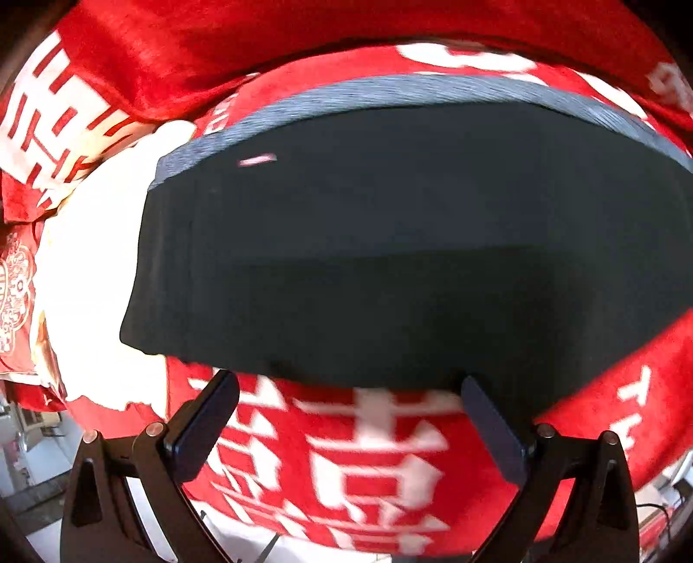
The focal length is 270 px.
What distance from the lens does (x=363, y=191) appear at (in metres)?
0.114

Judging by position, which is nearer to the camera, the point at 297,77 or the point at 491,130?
the point at 491,130

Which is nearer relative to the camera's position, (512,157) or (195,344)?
(512,157)

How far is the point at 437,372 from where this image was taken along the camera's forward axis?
0.338 feet

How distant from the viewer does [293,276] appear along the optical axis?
122mm

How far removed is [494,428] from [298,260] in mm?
105

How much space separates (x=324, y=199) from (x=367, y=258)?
35mm

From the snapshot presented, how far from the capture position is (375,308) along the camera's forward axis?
111 mm

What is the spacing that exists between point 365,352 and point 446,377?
36mm

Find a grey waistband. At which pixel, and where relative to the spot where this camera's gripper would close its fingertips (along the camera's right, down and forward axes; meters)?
[390, 89], offset (0.022, -0.139, -0.025)

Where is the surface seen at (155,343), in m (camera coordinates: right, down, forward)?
(-0.136, 0.034, 0.151)

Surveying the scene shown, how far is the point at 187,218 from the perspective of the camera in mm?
149

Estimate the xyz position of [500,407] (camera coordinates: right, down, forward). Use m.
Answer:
(0.050, 0.037, 0.072)

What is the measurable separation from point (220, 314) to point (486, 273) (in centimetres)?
13.0

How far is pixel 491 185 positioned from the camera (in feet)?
0.325

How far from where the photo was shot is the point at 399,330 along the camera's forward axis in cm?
10.8

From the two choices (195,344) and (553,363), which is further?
(195,344)

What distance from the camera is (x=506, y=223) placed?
0.097 meters
